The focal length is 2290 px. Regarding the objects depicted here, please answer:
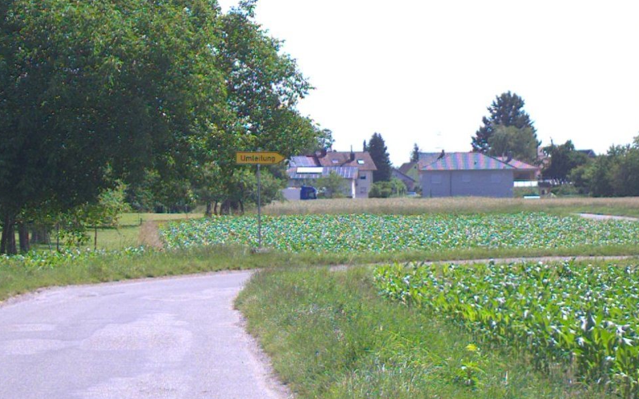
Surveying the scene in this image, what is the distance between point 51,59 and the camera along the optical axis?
210 feet

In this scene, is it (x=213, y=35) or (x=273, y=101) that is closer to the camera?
(x=213, y=35)

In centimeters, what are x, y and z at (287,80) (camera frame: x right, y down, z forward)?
(-100, -370, 7178)

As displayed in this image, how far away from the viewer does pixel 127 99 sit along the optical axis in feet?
210

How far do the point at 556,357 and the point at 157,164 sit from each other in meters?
44.7

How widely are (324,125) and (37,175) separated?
1049 centimetres

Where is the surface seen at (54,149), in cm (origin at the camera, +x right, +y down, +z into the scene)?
(-761, -144, 6562)

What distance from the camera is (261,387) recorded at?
736 inches

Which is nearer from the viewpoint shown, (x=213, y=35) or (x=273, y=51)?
(x=213, y=35)

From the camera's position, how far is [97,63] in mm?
62905

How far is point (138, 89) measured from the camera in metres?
64.1

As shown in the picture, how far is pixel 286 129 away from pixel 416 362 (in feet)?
181

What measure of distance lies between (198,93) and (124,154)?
3003 millimetres

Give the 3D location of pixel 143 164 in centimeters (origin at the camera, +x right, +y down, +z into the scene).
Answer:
(-524, -102, 6812)

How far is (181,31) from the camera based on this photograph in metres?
63.8

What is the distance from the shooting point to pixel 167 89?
2531 inches

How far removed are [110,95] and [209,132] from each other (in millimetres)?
6322

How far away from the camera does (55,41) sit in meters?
63.7

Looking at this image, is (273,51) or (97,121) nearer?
(97,121)

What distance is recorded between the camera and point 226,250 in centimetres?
5983

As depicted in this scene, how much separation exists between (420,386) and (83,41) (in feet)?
160
